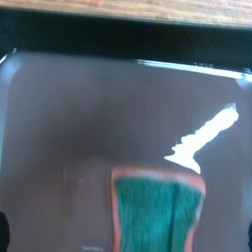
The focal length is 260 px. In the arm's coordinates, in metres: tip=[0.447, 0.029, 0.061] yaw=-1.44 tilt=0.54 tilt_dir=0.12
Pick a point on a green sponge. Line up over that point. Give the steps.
Green sponge: at (155, 222)
Going straight down, the gripper lands at: (127, 207)
Offset right in the image ≈ 0.014 m
Offset up in the image ≈ -0.008 m
Image right, in the arm's axes = (cos(yaw), sin(yaw)) = (cos(-1.44), sin(-1.44)) = (0.130, -0.991)
Image up, in the arm's axes = (-sin(yaw), cos(yaw)) = (0.991, 0.130)
Move = offset right · image right + offset up · image up = 0.014 · (0.130, -0.991) + (-0.008) · (0.991, 0.130) = (-0.006, -0.015) m
Goal = tip + move = (0.447, 0.029) + (-0.006, -0.015) = (0.441, 0.014) m
Length of the move = √((-0.006)² + (-0.015)²) = 0.016 m
Lined up before the move (within 0.02 m)? 0.016 < 0.02, so yes
